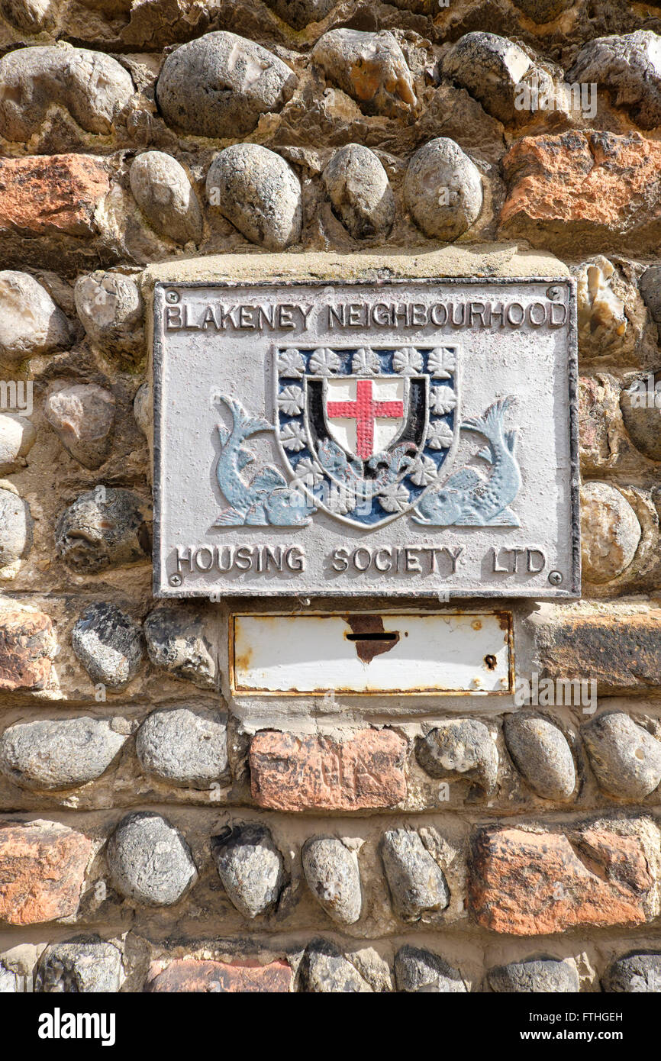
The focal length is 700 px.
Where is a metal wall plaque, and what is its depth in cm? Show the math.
Location: (367, 438)
Endpoints: (157, 438), (574, 438)
Apparent size = 574 - 157 = 417 px
Real size ~ 30.5 cm
Depth = focal length * real size / apparent size = 700 * 30.5 / 417 = 51.2 cm
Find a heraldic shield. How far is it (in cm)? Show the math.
Location: (367, 426)
Endpoints: (280, 446), (459, 402)
Apparent size = sqrt((459 - 280)**2 + (446 - 402)**2) = 184 px
Real size ~ 13.4 cm
Depth = focal length * real size / apparent size = 700 * 13.4 / 184 = 51.0 cm
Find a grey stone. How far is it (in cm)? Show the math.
Location: (222, 85)
Endpoints: (156, 92), (296, 76)
Apparent size = sqrt((296 - 156)**2 + (92 - 76)**2) = 141 px
Real size ~ 10.7 cm
Depth = focal length * real size / apparent size = 700 * 10.7 / 141 = 53.1 cm
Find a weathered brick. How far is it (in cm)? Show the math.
Location: (559, 878)
Endpoints: (470, 883), (649, 875)
Apparent size = sqrt((649 - 470)**2 + (883 - 875)**2) = 179 px
Real size ~ 12.8 cm
Depth = focal length * real size / apparent size = 700 * 12.8 / 179 = 50.1 cm
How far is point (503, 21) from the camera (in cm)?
54.6
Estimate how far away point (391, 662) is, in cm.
51.9
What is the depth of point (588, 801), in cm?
51.9
